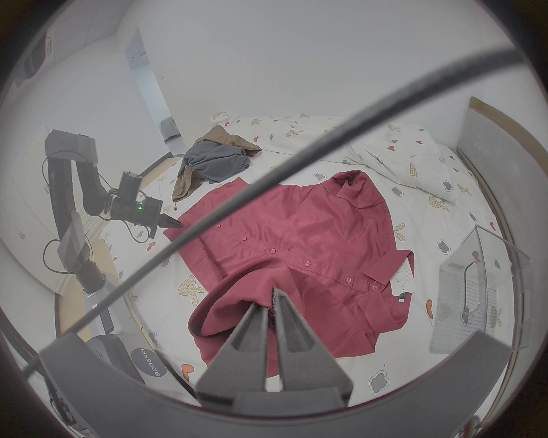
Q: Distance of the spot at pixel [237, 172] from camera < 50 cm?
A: No.
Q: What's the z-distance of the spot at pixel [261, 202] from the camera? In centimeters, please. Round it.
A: Roughly 46 cm.
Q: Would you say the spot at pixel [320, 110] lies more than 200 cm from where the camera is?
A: No.
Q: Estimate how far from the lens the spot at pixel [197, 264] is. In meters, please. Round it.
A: Roughly 0.35 m.
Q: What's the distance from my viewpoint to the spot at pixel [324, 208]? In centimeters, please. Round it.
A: Roughly 39 cm.
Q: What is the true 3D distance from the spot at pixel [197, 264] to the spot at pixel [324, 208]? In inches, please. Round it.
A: Roughly 14 in.
